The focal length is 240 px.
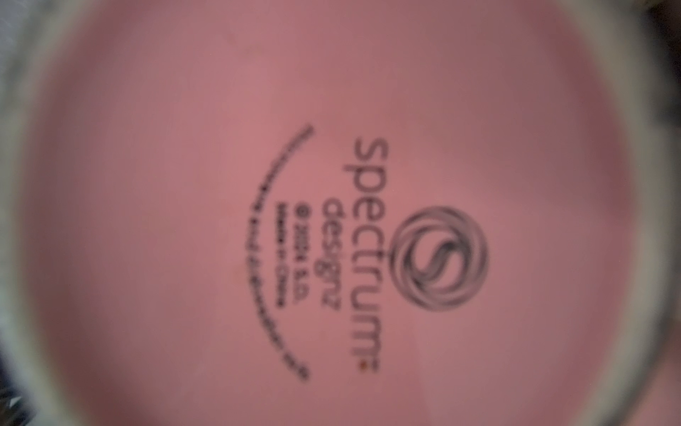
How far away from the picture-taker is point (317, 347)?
77mm

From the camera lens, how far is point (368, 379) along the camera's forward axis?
0.242ft

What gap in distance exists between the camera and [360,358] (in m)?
0.076
